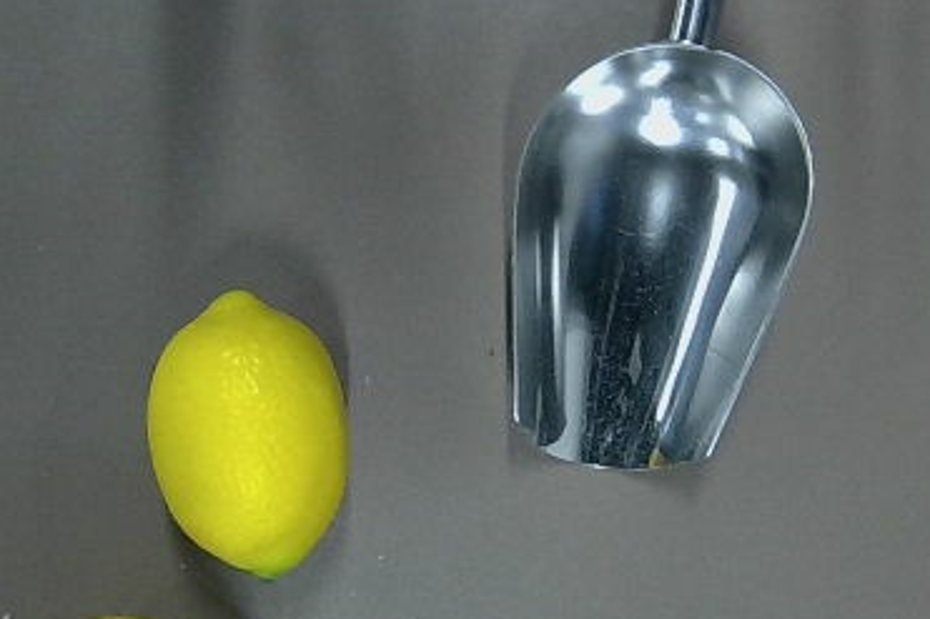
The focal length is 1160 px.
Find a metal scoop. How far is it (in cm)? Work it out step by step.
Position in the image: (663, 196)
Endpoints: (580, 77), (809, 158)
Apparent span = √((809 - 580)² + (158 - 77)²) = 243 px
Physical span ≈ 8.0 cm
Depth = focal length · physical span / apparent span = 1160 · 8.0 / 243 = 38.2 cm
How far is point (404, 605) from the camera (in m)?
0.416
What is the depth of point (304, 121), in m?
0.417
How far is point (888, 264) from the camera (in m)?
0.421
